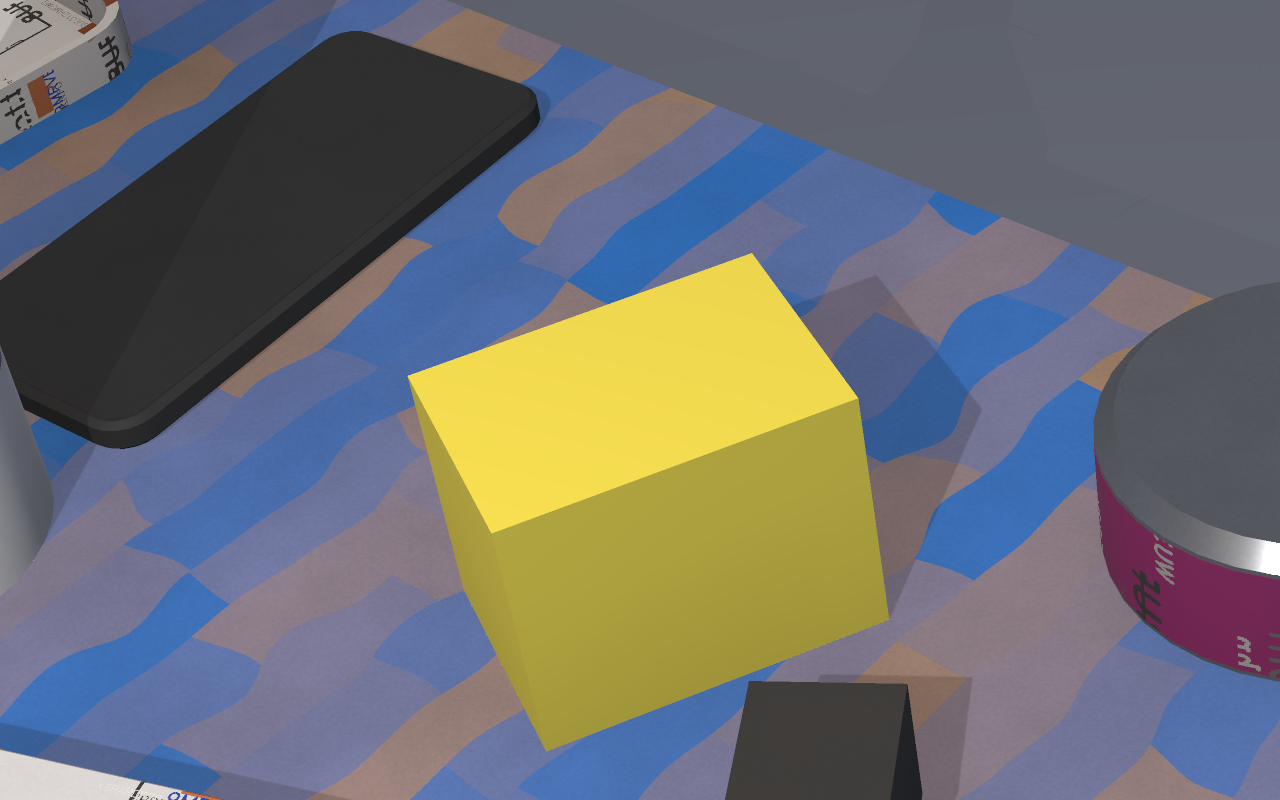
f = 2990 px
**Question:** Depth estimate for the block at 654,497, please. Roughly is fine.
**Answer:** 54cm, roughly.

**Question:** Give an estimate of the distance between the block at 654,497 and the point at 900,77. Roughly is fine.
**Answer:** It comes to 168cm.

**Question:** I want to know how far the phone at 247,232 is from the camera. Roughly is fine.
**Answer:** The camera is 70cm from the phone at 247,232.

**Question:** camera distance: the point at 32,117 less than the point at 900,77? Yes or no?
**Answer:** yes

